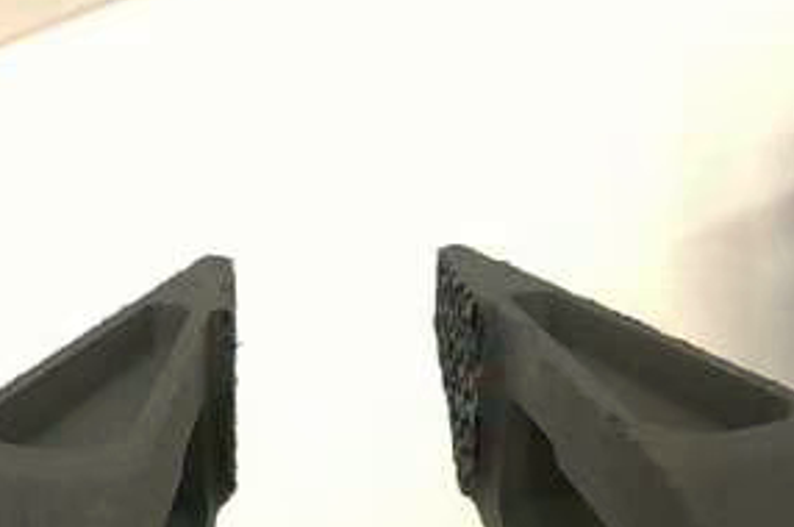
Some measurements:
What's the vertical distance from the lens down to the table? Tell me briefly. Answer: The camera is at 46.0 centimeters.
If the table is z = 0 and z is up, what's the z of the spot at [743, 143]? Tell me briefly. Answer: It's 0.0 centimeters up.
